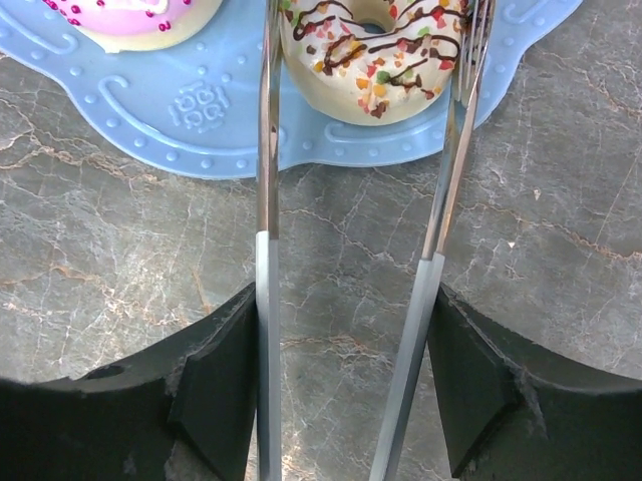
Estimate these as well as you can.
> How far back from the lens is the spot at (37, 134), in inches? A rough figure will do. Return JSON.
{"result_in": 7}
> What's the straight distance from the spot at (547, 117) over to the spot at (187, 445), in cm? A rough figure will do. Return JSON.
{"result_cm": 18}
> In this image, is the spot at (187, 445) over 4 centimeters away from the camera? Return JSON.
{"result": true}
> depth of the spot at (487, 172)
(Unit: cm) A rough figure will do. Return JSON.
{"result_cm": 18}
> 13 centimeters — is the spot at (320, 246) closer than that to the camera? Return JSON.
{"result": false}
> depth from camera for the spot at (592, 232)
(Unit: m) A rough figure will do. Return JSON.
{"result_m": 0.18}
